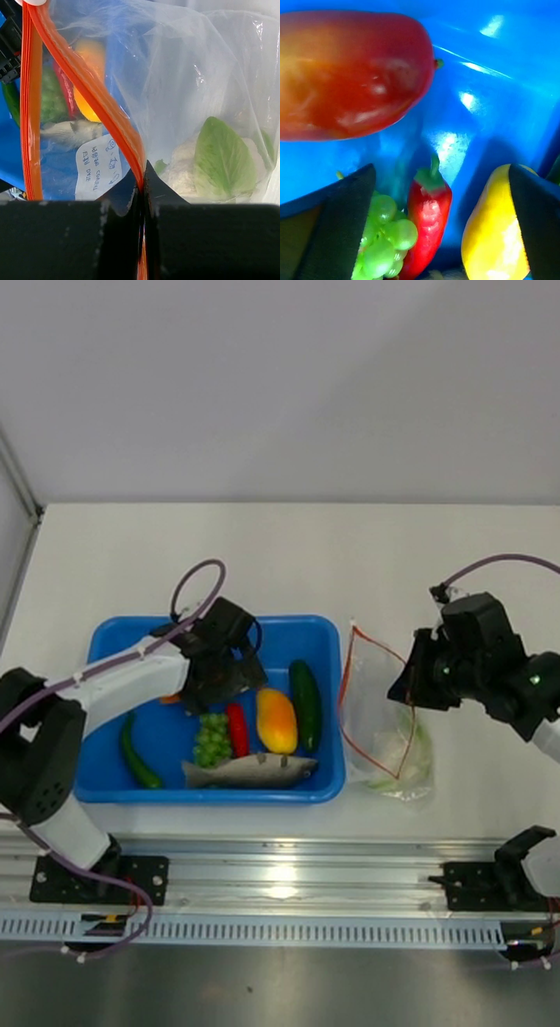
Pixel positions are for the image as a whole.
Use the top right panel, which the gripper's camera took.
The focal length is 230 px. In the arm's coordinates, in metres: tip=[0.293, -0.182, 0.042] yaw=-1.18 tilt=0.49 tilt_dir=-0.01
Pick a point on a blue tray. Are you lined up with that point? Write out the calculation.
Blue tray: pixel (506, 69)
Where the gripper would land: (432, 148)
Offset right in the picture ~ 0.053 m
Offset up in the picture ~ 0.056 m
Picture right, in the arm's axes = (cos(yaw), sin(yaw)) = (cos(-1.18), sin(-1.18)) = (0.381, -0.925)
Picture up, in the arm's axes = (-sin(yaw), cos(yaw)) = (0.925, 0.381)
Move = offset right * picture right + offset up * picture up = 0.053 * (0.381, -0.925) + 0.056 * (0.925, 0.381) = (0.072, -0.028) m
New position = tip + move = (0.293, -0.182) + (0.072, -0.028) = (0.365, -0.210) m
Distance to move = sqrt(0.072**2 + (-0.028)**2) = 0.077 m
Lined up (within 0.02 m)? 0.077 >= 0.02, so no
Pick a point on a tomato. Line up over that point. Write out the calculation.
Tomato: pixel (337, 75)
Where the gripper would land: (432, 148)
Offset right in the picture ~ -0.047 m
Offset up in the picture ~ 0.063 m
Picture right, in the arm's axes = (cos(yaw), sin(yaw)) = (cos(-1.18), sin(-1.18)) = (0.381, -0.925)
Picture up, in the arm's axes = (-sin(yaw), cos(yaw)) = (0.925, 0.381)
Move = offset right * picture right + offset up * picture up = -0.047 * (0.381, -0.925) + 0.063 * (0.925, 0.381) = (0.040, 0.067) m
New position = tip + move = (0.293, -0.182) + (0.040, 0.067) = (0.333, -0.115) m
Distance to move = sqrt(0.040**2 + 0.067**2) = 0.078 m
Lined up to begin with (within 0.02 m)? 0.078 >= 0.02, so no
